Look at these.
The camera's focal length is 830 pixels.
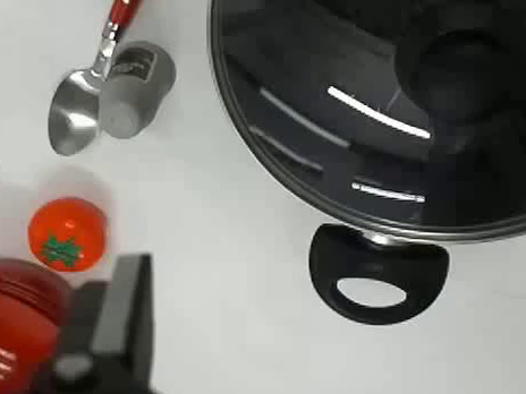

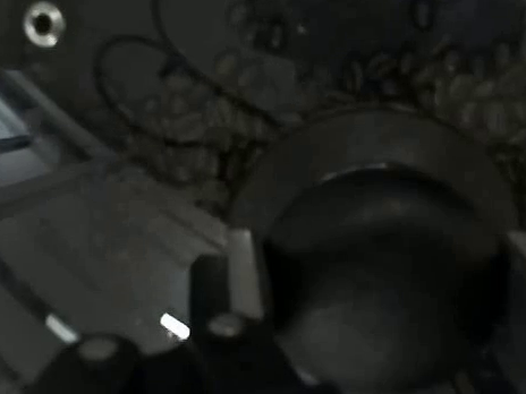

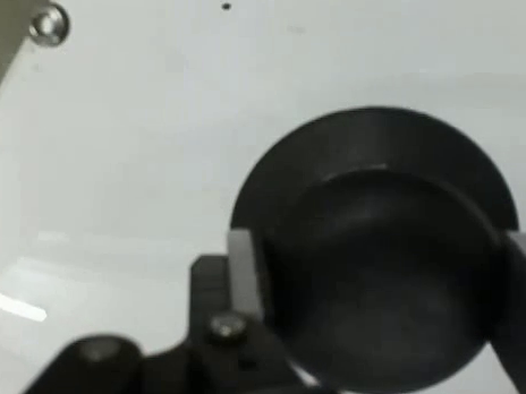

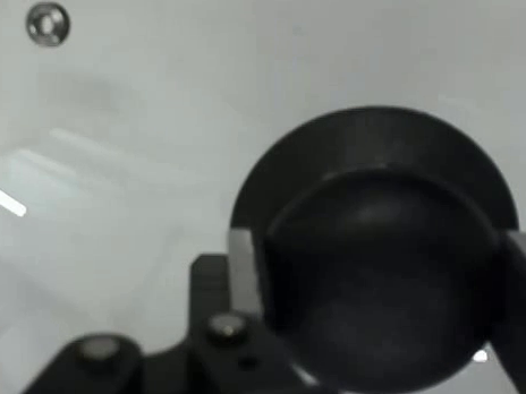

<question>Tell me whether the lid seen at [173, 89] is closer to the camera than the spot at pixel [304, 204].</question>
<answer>No</answer>
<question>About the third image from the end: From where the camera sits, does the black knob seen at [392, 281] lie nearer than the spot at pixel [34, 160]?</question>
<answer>Yes</answer>
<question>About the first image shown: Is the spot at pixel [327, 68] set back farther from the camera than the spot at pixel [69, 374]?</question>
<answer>Yes</answer>
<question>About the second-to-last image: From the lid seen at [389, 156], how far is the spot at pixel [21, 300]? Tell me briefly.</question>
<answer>~8.4in</answer>
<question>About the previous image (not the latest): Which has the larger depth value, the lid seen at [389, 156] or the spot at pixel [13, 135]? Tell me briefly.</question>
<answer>The spot at pixel [13, 135].</answer>
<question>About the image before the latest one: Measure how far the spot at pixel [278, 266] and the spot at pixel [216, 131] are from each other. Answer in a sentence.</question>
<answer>They're about 5.9in apart.</answer>
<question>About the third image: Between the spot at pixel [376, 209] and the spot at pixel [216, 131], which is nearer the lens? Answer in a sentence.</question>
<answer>The spot at pixel [376, 209] is the nearer one.</answer>
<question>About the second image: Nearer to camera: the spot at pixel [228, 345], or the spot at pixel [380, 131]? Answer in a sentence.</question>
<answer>The spot at pixel [228, 345] is closest.</answer>
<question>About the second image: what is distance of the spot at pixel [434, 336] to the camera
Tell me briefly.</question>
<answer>Looks like 6.5in.</answer>
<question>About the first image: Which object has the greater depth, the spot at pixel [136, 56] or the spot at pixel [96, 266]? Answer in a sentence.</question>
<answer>That would be the spot at pixel [96, 266].</answer>
